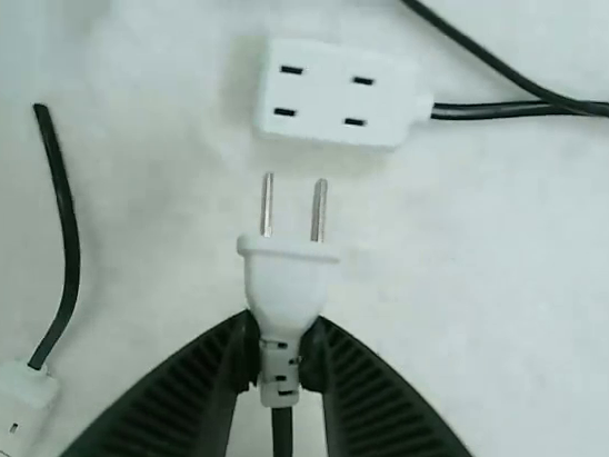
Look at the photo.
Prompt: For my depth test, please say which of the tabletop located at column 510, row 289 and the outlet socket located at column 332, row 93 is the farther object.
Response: The tabletop

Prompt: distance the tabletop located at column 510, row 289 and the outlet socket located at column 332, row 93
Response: ~106 millimeters

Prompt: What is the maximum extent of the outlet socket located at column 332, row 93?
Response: ~55 millimeters

